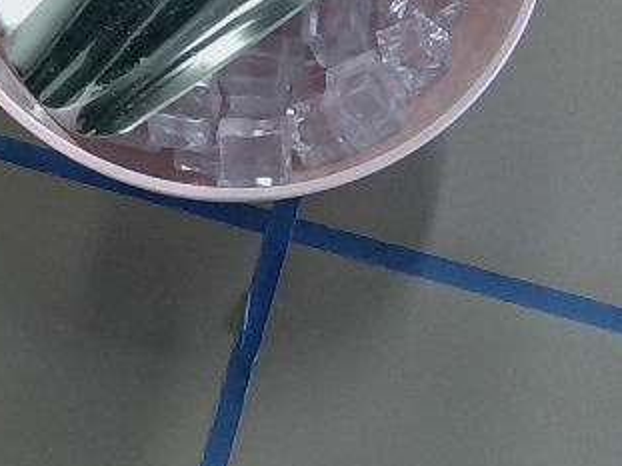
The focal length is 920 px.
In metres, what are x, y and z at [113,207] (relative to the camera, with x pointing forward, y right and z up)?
(0.365, -0.079, 0.010)

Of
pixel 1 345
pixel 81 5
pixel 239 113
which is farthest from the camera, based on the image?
pixel 1 345

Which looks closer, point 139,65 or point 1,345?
point 139,65

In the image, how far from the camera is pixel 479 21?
33.0cm

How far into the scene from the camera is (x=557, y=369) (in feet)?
1.245

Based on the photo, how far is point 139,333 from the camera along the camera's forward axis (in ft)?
1.177

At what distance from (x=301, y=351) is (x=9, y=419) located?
0.117m

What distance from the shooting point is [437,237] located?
38.2cm

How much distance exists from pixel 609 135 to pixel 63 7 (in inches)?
8.96

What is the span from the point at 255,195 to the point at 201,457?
127mm

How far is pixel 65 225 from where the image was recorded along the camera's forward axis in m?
0.361

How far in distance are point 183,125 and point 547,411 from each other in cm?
18.2

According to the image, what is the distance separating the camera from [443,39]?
342 mm

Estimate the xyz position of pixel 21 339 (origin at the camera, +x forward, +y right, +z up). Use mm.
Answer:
(352, -113, -42)

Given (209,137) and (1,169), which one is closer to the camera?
(209,137)

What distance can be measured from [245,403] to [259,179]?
9.3 cm

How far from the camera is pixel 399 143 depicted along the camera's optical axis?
0.293 m

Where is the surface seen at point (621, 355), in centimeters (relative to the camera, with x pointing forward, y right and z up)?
(38.4, 12.2, -4.8)

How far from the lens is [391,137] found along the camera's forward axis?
32.5 centimetres

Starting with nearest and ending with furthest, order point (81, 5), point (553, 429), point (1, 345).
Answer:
1. point (81, 5)
2. point (1, 345)
3. point (553, 429)

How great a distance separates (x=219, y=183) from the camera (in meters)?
0.323

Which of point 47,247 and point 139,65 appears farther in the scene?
point 47,247
